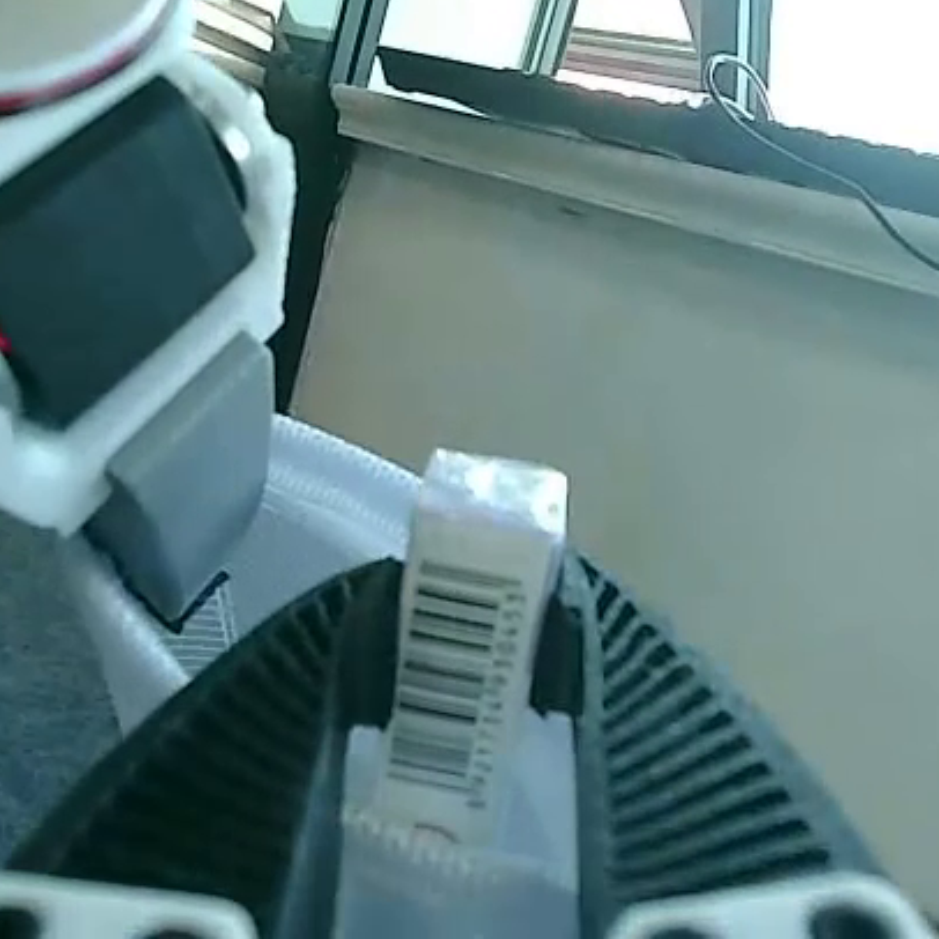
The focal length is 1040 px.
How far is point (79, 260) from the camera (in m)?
0.113
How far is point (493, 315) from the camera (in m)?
0.581
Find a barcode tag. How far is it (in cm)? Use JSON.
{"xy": [459, 567], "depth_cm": 12.2}
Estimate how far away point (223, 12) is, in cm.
63.5
